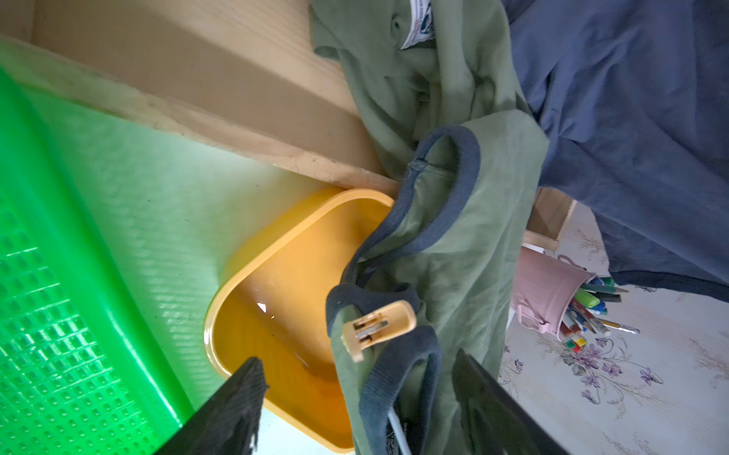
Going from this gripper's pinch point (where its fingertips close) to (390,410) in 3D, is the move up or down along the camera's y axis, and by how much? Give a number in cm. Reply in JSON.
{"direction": "down", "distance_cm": 3.5}

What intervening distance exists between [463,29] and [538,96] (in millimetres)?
110

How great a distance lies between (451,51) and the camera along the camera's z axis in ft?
0.629

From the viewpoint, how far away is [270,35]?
0.176m

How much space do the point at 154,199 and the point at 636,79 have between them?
0.400 m

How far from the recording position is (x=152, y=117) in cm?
12.3

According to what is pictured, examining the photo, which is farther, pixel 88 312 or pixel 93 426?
pixel 93 426

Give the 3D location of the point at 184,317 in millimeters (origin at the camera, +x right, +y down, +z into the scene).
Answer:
(-143, 71, 208)

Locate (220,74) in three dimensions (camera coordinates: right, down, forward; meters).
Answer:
(-0.092, -0.093, 0.168)

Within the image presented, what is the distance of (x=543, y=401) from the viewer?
52.3 centimetres

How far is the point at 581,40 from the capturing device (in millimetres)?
221

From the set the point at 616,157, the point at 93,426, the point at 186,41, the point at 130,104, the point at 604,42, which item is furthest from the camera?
the point at 616,157

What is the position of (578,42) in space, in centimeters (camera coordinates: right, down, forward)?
(19.0, -14.9, 22.2)

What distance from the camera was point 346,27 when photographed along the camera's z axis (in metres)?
0.177

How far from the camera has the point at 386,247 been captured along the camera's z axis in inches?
7.27

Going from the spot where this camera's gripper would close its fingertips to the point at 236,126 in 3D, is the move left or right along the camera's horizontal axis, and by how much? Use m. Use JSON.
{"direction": "left", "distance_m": 0.069}

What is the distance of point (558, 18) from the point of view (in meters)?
0.209

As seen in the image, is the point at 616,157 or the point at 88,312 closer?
the point at 88,312

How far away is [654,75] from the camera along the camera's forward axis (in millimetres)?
216

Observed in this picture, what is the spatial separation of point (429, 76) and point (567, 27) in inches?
4.71

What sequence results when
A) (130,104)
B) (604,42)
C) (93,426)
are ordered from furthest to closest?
(604,42) > (93,426) > (130,104)

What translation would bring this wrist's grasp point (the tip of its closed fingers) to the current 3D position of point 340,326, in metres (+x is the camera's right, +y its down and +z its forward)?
(-0.011, 0.003, 0.047)

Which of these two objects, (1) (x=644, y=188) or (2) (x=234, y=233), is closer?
(2) (x=234, y=233)

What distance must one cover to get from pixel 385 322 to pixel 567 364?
58.2 centimetres

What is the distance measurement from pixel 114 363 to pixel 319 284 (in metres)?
0.158

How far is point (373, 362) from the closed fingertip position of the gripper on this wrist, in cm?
4.5

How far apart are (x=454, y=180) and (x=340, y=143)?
0.102 m
